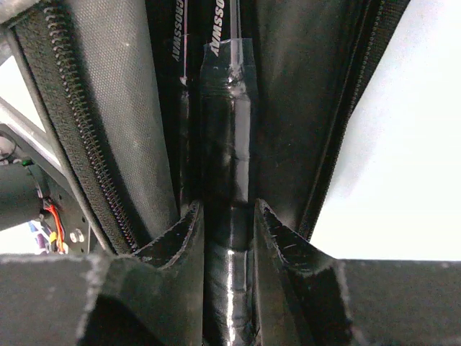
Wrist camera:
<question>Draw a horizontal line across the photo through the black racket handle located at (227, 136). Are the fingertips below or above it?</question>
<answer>Below</answer>
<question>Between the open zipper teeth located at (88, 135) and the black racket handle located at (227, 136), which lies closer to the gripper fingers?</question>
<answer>The black racket handle</answer>
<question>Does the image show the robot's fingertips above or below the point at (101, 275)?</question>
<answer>Above</answer>
